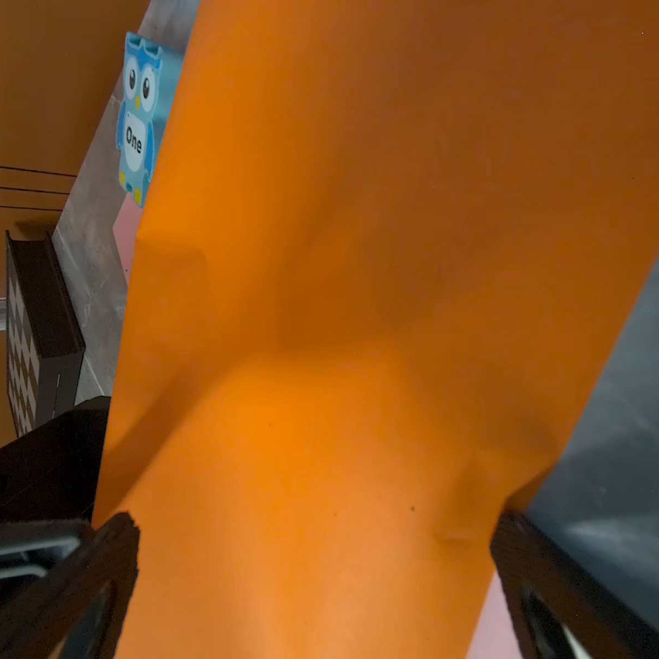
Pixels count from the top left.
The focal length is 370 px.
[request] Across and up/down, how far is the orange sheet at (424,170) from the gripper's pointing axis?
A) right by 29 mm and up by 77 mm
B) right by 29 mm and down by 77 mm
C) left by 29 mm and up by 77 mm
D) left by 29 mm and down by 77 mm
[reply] A
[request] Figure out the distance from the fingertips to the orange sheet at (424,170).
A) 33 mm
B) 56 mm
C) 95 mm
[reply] C
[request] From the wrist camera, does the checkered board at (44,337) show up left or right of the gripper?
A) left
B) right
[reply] A
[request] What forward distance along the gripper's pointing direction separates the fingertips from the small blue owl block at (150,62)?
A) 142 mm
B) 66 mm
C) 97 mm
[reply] A
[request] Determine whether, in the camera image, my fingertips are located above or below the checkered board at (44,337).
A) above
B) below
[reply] B
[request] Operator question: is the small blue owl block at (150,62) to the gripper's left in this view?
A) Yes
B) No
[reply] A
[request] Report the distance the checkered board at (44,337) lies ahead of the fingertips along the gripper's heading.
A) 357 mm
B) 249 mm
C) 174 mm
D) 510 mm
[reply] B
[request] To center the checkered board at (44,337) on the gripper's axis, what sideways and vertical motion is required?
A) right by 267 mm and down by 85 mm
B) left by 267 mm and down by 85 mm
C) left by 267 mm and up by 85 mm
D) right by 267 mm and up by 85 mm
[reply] B
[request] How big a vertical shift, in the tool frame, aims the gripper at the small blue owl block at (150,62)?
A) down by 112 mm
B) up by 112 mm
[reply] B
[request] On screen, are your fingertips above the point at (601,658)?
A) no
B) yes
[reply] B
